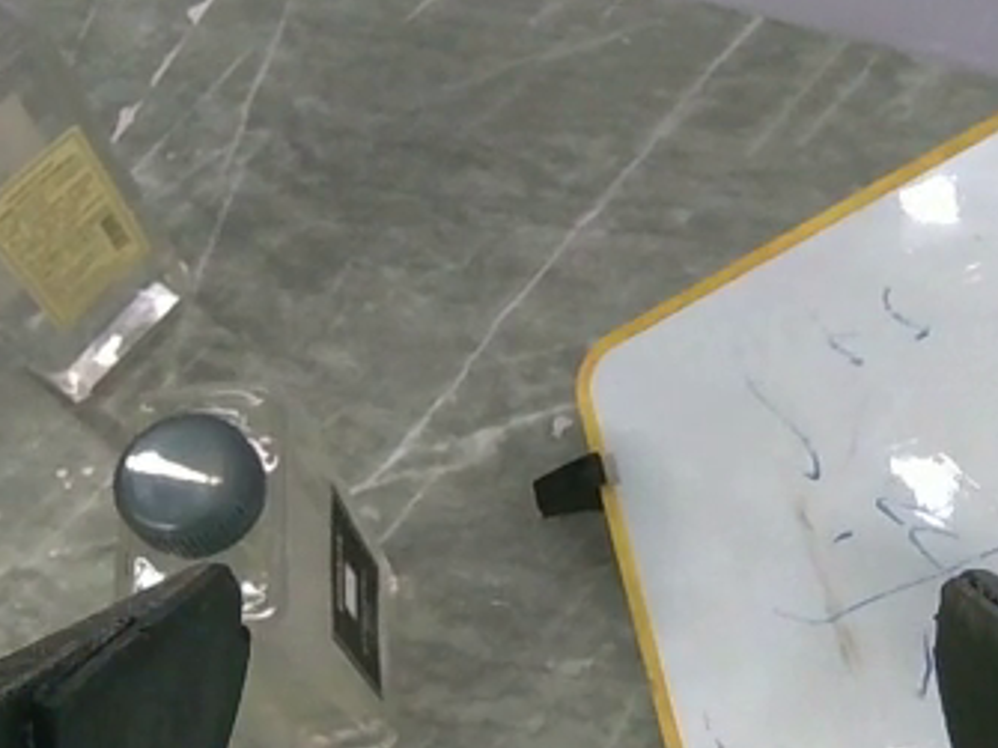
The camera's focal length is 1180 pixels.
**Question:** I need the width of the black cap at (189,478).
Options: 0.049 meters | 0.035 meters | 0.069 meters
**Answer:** 0.035 meters

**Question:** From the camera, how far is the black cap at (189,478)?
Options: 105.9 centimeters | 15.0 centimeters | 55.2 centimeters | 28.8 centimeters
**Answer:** 28.8 centimeters

